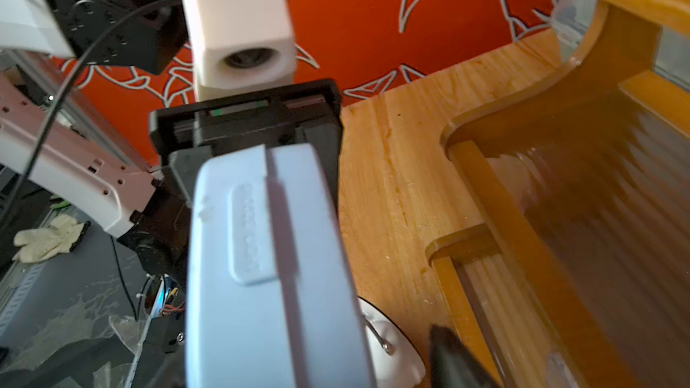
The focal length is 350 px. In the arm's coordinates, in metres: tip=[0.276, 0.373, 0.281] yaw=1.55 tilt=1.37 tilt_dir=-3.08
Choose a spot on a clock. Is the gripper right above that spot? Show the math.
Clock: pixel (279, 306)
Where the gripper would land: (322, 349)
Gap right in the image ≈ -0.002 m
Gap up in the image ≈ 0.001 m
Image right, in the arm's axes = (cos(yaw), sin(yaw)) = (cos(1.55), sin(1.55)) = (0.021, 1.000)
Image up, in the arm's axes = (-sin(yaw), cos(yaw)) = (-1.000, 0.021)
Move = gap right × image right + gap up × image up = -0.002 × (0.021, 1.000) + 0.001 × (-1.000, 0.021) = (-0.001, -0.002) m
New position = tip + move = (0.276, 0.373) + (-0.001, -0.002) = (0.275, 0.371) m
Distance to move = √((-0.001)² + (-0.002)²) = 0.002 m
Lined up (within 0.02 m)? 0.002 < 0.02, so yes
